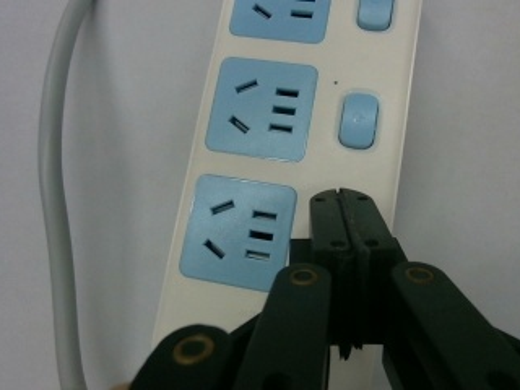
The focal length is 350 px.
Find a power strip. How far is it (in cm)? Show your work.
Pixel: (301, 125)
Edges: (192, 152), (395, 192)
Apparent size = sqrt((395 - 192)^2 + (192 - 152)^2) = 207 px
Physical size: about 6.9 cm
Distance = focal length * physical size / apparent size = 350 * 6.9 / 207 = 11.7 cm
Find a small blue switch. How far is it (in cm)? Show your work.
Pixel: (361, 106)
Edges: (356, 148), (361, 93)
Apparent size = sqrt((361 - 356)^2 + (148 - 93)^2) = 55 px
Physical size: about 1.8 cm
Distance = focal length * physical size / apparent size = 350 * 1.8 / 55 = 11.5 cm
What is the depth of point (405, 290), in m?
0.068
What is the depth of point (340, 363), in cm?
8.8
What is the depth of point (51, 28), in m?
0.168
